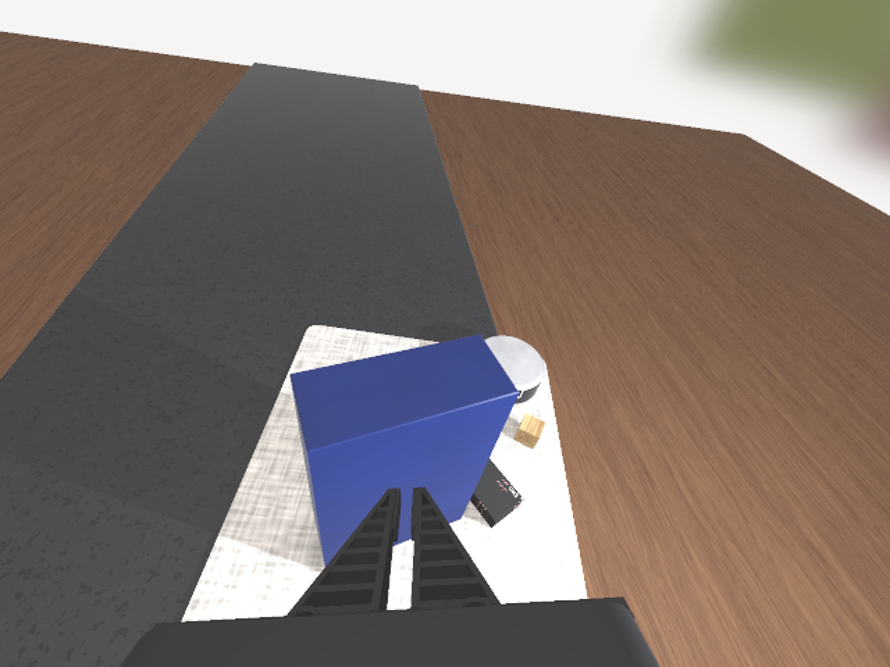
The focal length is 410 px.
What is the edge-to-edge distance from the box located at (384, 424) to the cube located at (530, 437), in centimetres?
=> 9.0
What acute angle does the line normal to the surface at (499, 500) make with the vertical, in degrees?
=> 0
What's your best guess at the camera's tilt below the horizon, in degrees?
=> 44
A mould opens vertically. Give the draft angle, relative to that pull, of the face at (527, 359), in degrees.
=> 90
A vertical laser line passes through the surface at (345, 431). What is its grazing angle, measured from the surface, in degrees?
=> 90
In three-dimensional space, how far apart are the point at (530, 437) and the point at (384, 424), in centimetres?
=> 25.3
